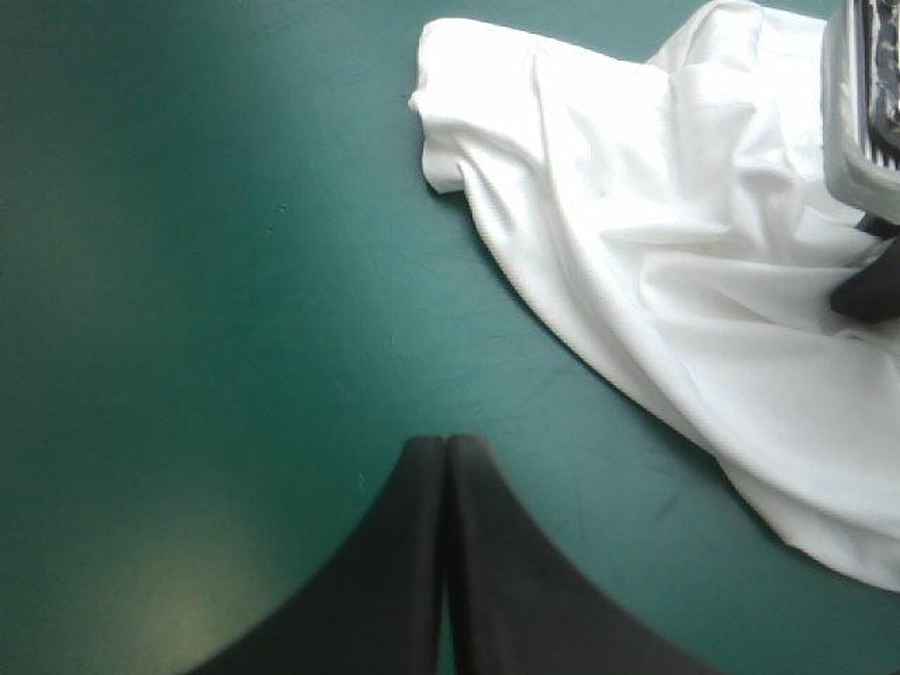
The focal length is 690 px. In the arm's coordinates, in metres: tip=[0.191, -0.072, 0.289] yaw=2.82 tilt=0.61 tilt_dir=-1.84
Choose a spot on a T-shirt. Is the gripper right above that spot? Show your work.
T-shirt: pixel (674, 281)
Where the gripper would land: (467, 479)
Gap right in the picture ≈ 0.105 m
Gap up in the picture ≈ 0.093 m
Picture right, in the arm's axes = (cos(yaw), sin(yaw)) = (cos(2.82), sin(2.82)) = (-0.949, 0.316)
Picture up, in the arm's axes = (-sin(yaw), cos(yaw)) = (-0.316, -0.949)
Move = gap right · picture right + gap up · picture up = 0.105 · (-0.949, 0.316) + 0.093 · (-0.316, -0.949) = (-0.129, -0.055) m
Target = tip + move = (0.191, -0.072) + (-0.129, -0.055) = (0.062, -0.127) m
Distance to move = √((-0.129)² + (-0.055)²) = 0.140 m
Lined up (within 0.02 m)? 0.140 ≥ 0.02, so no
